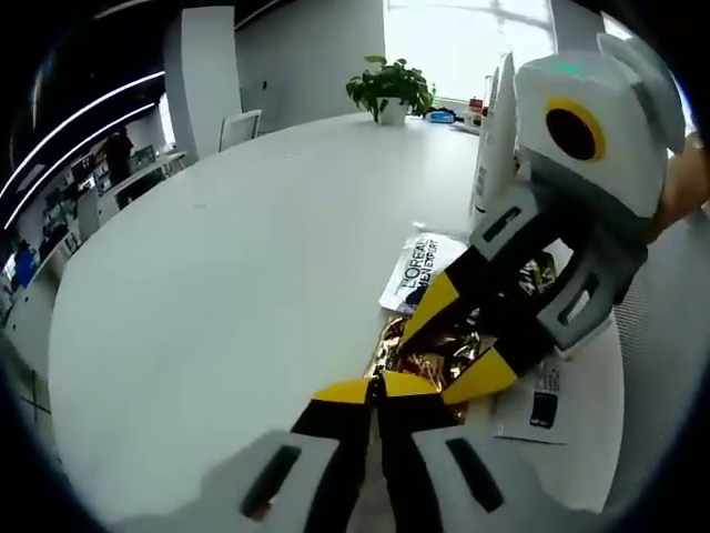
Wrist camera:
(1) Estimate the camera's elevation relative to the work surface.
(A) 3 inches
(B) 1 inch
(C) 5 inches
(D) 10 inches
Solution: (C) 5 inches
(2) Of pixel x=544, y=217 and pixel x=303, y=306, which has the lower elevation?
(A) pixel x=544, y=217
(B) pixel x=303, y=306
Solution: (B) pixel x=303, y=306
